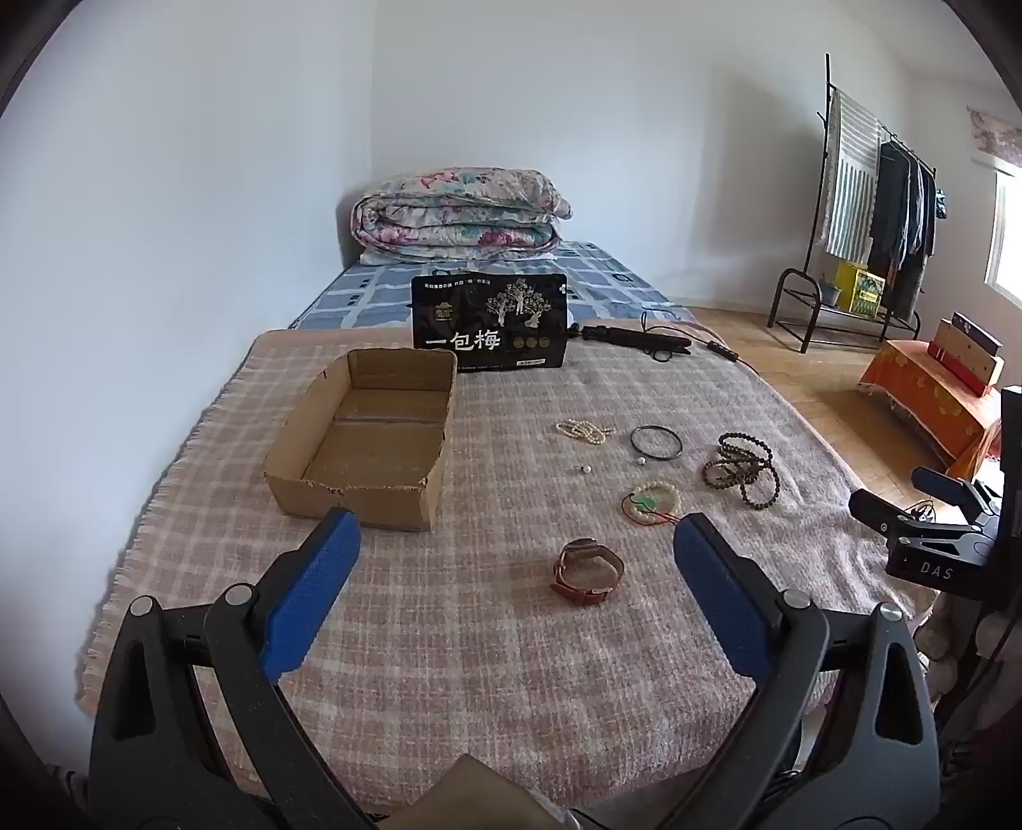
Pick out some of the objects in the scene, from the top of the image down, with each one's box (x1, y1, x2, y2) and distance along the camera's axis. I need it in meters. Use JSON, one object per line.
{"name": "folded floral quilt", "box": [351, 168, 572, 262], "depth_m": 1.198}
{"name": "black snack bag", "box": [411, 271, 567, 371], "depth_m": 0.585}
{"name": "cardboard box", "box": [264, 349, 457, 531], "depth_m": 0.455}
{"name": "pearl necklace", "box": [555, 419, 616, 446], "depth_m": 0.490}
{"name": "brown leather watch", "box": [551, 538, 625, 606], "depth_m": 0.323}

